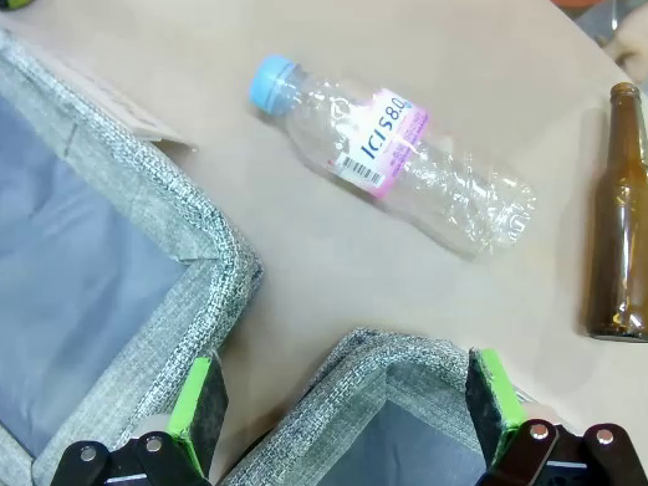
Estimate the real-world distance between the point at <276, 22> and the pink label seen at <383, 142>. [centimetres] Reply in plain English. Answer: It comes to 13.1 centimeters.
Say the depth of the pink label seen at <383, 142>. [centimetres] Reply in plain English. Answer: I'd say 21.9 centimeters.
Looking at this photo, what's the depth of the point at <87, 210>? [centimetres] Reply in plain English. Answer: That's 24.0 centimeters.
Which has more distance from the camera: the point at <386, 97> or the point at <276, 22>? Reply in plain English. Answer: It would be the point at <276, 22>.
